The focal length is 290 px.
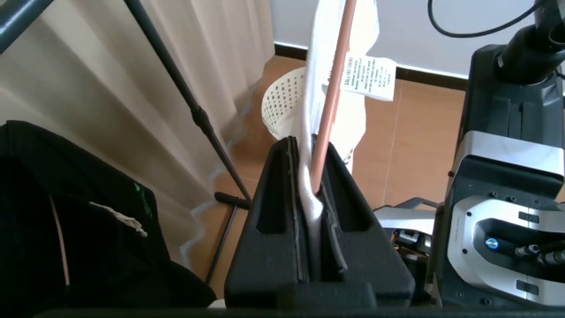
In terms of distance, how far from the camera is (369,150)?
57.42 inches

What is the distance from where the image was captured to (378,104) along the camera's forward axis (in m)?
1.554

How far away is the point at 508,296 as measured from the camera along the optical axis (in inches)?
15.93

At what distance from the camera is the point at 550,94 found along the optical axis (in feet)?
1.665

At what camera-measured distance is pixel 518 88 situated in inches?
20.46

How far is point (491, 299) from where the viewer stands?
1.358 ft

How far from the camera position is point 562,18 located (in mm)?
415
